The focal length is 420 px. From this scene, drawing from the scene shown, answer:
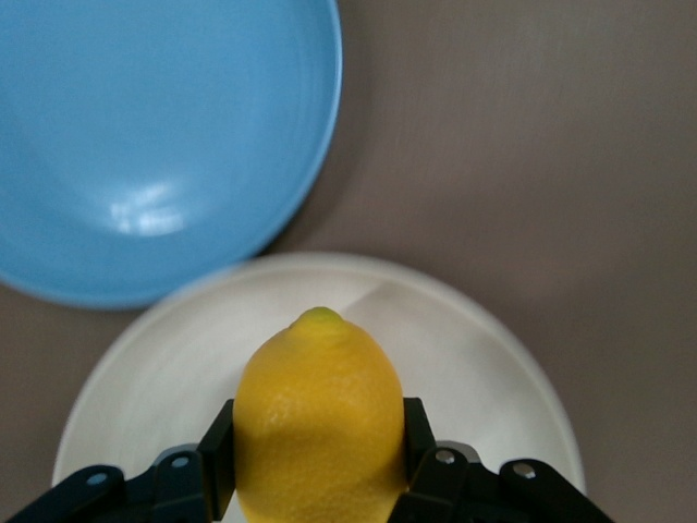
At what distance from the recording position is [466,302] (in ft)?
0.608

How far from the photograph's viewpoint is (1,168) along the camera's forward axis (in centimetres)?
18.1

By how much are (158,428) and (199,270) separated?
75mm

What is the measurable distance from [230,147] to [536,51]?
0.146 metres

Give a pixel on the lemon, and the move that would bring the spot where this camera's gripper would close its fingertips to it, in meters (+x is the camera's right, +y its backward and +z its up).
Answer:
(318,418), offset (0.002, 0.046, 0.016)

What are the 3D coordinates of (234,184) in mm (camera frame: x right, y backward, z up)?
(-51, -185, 35)

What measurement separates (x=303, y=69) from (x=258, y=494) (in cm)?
16.1

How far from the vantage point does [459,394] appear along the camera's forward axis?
0.181 meters

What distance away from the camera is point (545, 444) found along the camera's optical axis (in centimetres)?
17.6

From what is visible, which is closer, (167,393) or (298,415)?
(298,415)

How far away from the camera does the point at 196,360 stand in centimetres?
18.1

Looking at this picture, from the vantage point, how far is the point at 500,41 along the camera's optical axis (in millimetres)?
192

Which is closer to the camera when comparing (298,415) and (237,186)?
(298,415)

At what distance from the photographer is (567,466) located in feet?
0.577

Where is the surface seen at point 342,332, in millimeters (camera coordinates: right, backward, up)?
(-3, -136, -23)

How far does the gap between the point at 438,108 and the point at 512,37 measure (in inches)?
1.84

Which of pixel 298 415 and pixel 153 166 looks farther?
pixel 153 166

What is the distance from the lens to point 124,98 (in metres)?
0.187
